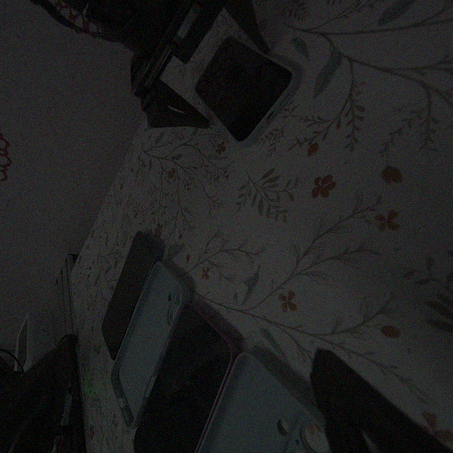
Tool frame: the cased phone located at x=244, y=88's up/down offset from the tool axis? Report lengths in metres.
0.08 meters up
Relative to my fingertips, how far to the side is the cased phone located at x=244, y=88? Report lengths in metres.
0.06 meters right
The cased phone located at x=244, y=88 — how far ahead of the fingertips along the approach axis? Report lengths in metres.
approximately 0.23 meters
